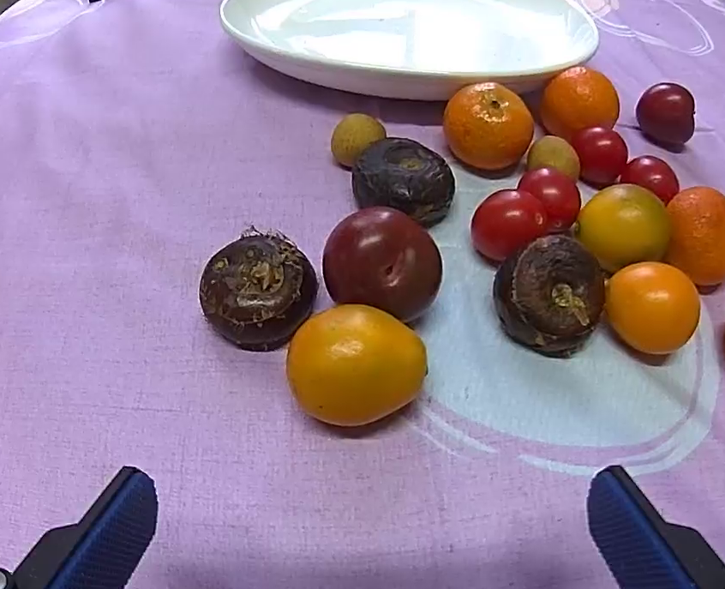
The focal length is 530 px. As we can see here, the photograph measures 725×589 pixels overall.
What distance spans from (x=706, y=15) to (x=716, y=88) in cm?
20.5

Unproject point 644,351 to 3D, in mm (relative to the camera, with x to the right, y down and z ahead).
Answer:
(105, 20, 175)

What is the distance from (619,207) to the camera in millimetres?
193

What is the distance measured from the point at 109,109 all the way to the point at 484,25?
0.270m

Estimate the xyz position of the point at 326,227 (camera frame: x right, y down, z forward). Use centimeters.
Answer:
(-1.5, -2.8, 22.2)

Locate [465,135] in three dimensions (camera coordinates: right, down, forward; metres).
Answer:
(0.047, -0.074, 0.233)

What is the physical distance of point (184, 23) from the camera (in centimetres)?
35.8

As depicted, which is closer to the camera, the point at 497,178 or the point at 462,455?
the point at 462,455

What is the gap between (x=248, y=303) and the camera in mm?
173

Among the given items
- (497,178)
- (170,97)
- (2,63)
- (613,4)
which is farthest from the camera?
(613,4)

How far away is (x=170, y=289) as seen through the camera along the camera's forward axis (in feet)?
0.655

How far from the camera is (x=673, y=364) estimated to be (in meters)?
0.180

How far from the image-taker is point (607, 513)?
96 mm

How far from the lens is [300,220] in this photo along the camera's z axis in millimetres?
224

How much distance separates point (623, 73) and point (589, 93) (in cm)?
13.6

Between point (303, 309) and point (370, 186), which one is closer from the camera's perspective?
point (303, 309)

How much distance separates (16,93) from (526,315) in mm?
367

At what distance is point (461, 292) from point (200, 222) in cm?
11.6

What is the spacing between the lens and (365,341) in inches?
5.77

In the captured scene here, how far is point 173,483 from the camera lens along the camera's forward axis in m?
0.151

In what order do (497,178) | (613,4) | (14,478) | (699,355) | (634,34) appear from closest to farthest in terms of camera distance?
1. (14,478)
2. (699,355)
3. (497,178)
4. (634,34)
5. (613,4)

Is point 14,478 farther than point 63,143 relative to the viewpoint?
No

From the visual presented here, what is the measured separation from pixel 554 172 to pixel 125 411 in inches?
7.73
